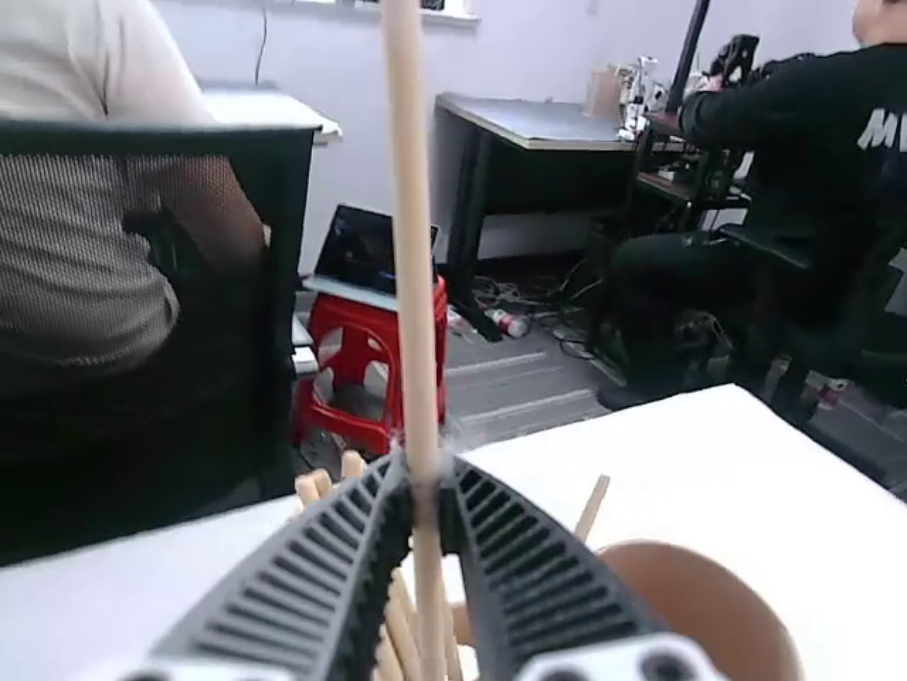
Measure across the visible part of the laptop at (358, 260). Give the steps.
True size ≈ 20.4 cm
Opposite edges: (349, 300), (371, 212)
Size in the image = √((371 − 349)² + (300 − 212)²) = 91 px
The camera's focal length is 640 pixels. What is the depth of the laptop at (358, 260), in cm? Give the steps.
Distance = focal length × true size / size in the image = 640 × 20.4 / 91 = 143.5 cm
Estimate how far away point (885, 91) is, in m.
1.304
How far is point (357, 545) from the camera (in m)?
0.099
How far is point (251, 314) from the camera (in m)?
0.700
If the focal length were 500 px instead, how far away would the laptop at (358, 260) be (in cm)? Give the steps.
Distance = focal length × true size / size in the image = 500 × 20.4 / 91 = 112.1 cm
